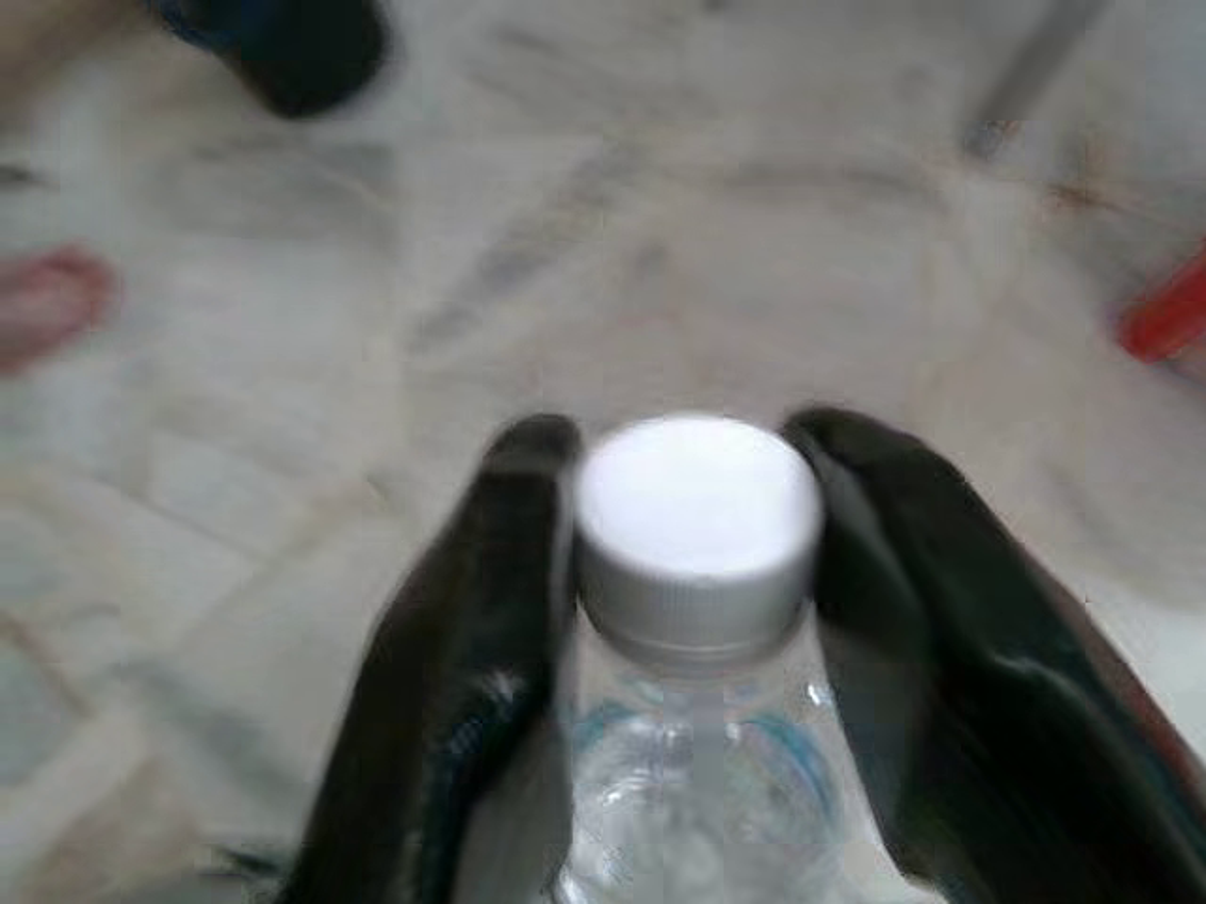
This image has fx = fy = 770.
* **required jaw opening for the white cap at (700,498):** 2.4 centimetres
